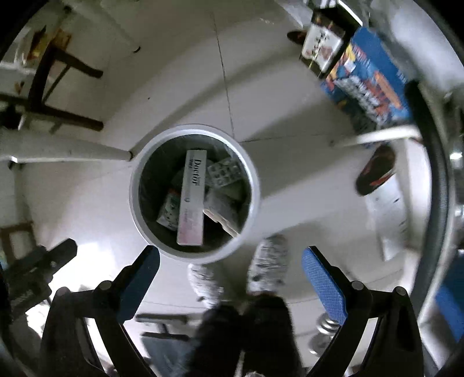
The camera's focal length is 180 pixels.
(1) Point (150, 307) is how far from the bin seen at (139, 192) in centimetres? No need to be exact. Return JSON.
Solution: {"value_cm": 64}
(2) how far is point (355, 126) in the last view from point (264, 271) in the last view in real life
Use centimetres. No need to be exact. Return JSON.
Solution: {"value_cm": 57}
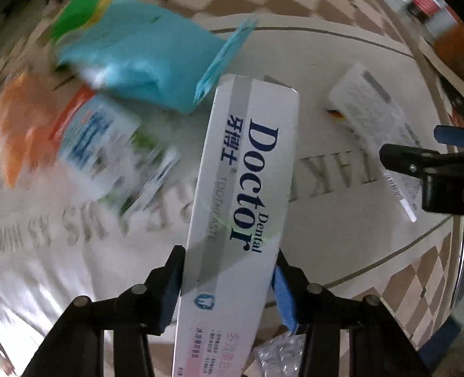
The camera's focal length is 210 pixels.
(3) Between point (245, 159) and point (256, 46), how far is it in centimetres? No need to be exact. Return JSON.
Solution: {"value_cm": 18}
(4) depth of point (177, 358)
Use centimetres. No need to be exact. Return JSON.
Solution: {"value_cm": 9}
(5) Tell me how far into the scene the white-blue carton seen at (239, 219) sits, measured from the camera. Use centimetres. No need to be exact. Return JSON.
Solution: {"value_cm": 9}
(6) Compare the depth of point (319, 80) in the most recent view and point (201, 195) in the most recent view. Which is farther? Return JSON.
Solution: {"value": "point (319, 80) in the most recent view"}
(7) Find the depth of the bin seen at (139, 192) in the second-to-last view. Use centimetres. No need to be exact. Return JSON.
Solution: {"value_cm": 33}
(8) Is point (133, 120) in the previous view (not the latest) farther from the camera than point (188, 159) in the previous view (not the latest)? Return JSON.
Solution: {"value": true}
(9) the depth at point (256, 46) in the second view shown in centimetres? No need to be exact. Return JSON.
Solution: {"value_cm": 19}
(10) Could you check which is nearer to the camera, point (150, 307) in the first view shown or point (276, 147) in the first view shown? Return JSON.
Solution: {"value": "point (276, 147) in the first view shown"}
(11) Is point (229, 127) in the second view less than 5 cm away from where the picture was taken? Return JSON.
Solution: {"value": false}
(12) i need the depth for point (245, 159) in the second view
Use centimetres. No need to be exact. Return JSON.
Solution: {"value_cm": 9}
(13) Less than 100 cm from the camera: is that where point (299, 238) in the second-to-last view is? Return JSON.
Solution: {"value": true}
